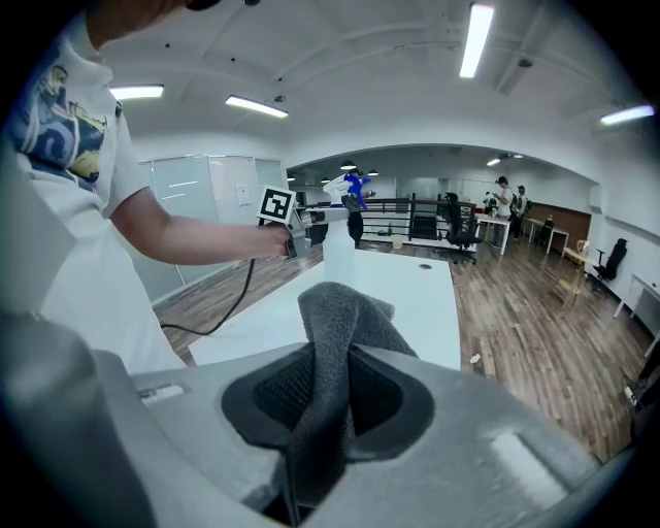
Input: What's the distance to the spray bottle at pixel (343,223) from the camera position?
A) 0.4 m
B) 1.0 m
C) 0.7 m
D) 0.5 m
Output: A
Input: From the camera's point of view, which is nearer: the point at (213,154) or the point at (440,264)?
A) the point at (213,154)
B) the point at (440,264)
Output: B
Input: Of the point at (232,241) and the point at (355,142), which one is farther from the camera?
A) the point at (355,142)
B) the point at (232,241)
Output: A
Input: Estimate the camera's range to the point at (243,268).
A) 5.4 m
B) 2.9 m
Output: B
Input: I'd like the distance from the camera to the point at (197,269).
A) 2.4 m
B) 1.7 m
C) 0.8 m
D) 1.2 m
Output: A
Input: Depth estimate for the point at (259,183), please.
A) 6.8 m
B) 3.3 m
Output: B
